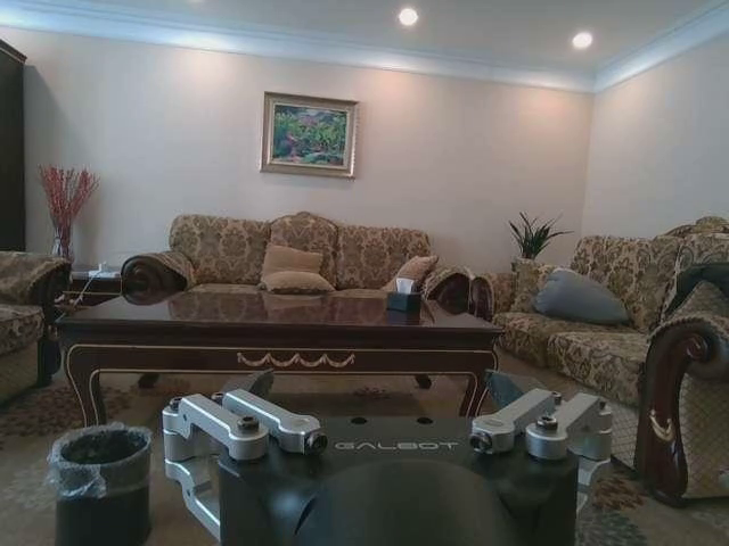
Checking: how far is the surface at column 710, row 232 from my camera right now?
A. 0.94 m
B. 0.62 m
C. 1.42 m
D. 2.13 m
D
Is it the surface at column 571, row 341 or the surface at column 144, row 35 that's closer to the camera?
A. the surface at column 571, row 341
B. the surface at column 144, row 35
A
What's the distance to the surface at column 265, row 68 from the camera position?
A. 3.66 m
B. 21.40 m
C. 6.60 m
D. 11.88 m
A
Distance, the surface at column 710, row 232 to the surface at column 265, row 68?
A. 3.27 m
B. 1.83 m
C. 1.03 m
D. 0.58 m
A
